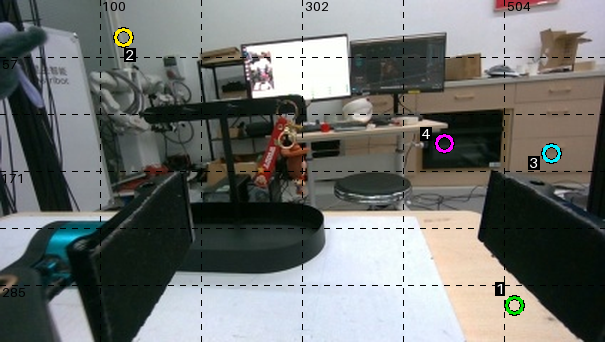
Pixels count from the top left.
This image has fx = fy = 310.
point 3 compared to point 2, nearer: point 3
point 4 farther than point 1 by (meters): 2.2
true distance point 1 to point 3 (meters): 2.6
